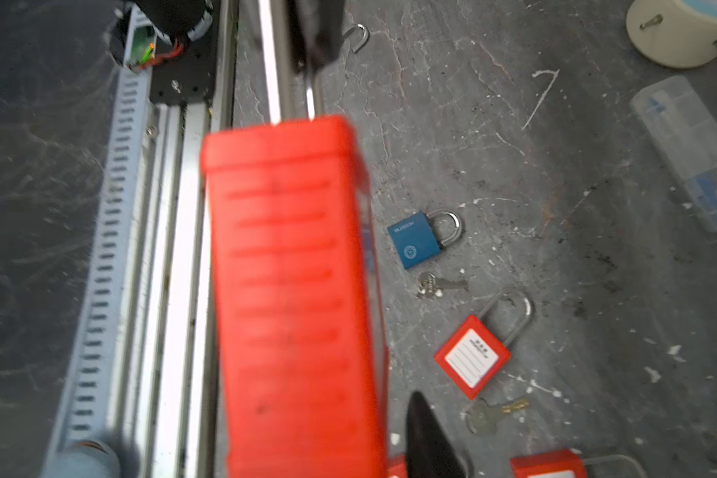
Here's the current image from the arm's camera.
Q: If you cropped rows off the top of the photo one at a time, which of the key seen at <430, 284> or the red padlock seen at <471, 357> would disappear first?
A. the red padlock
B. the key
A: B. the key
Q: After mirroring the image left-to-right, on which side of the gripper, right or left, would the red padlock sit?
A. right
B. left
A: B. left
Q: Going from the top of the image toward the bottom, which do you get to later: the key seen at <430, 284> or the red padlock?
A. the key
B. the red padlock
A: B. the red padlock
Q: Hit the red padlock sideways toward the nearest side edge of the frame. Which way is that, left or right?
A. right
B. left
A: A. right
